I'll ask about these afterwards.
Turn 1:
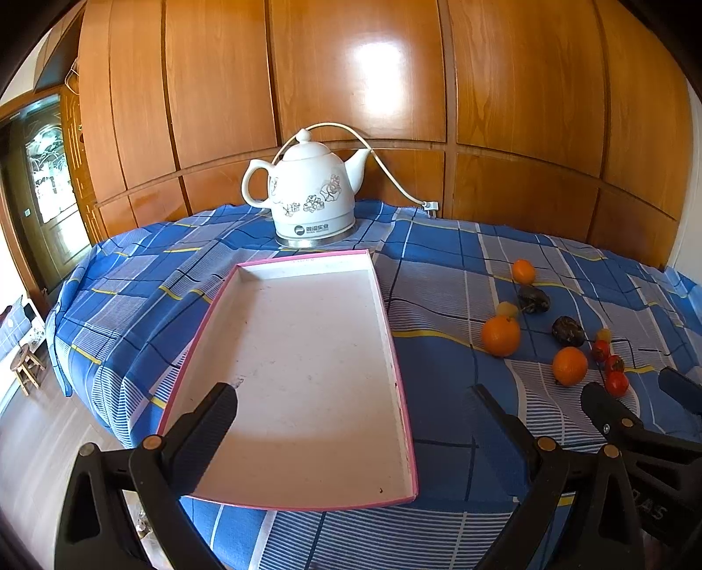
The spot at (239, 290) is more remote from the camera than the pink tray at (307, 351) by 91 mm.
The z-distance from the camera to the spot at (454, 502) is 137 mm.
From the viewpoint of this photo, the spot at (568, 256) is 390 mm away.
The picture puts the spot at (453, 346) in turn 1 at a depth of 238 mm.
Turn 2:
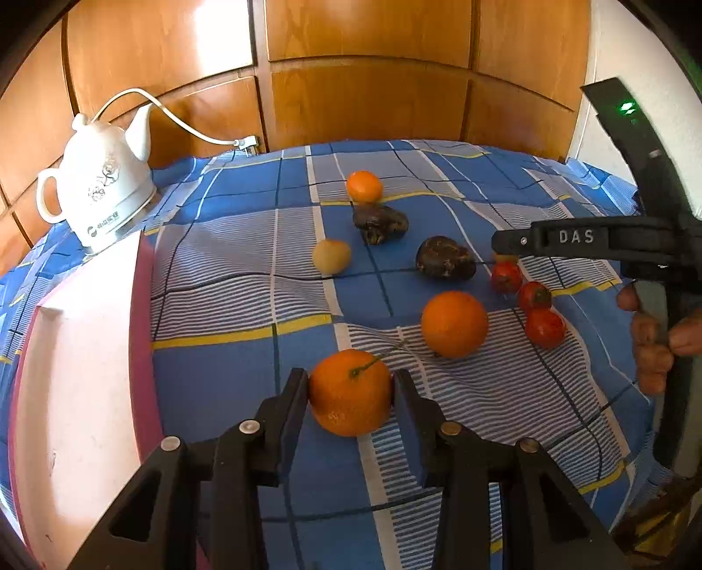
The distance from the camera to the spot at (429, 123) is 419 mm.
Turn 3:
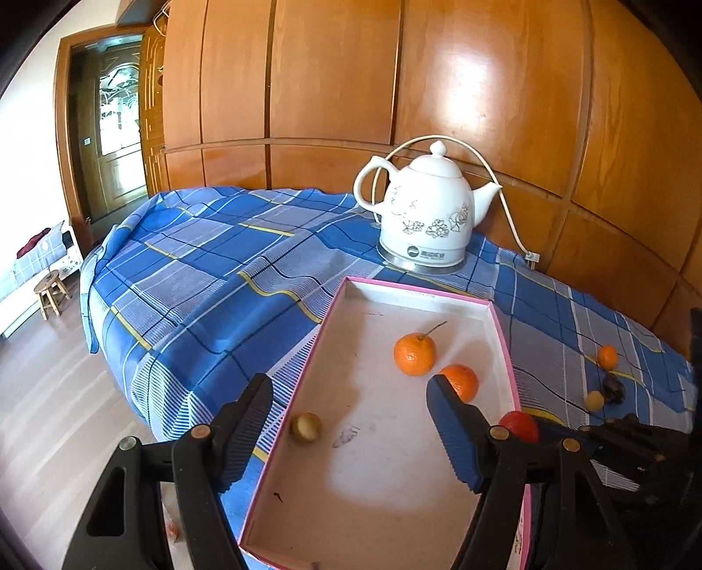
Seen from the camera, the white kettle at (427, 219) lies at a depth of 351 mm.
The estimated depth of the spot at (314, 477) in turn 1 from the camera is 158 mm.
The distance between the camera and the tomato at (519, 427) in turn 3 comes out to 132 mm.
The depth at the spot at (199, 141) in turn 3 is 772 mm.
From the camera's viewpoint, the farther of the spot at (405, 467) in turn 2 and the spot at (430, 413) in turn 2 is the spot at (405, 467) in turn 2.
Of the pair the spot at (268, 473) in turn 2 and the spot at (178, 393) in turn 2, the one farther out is the spot at (178, 393) in turn 2.
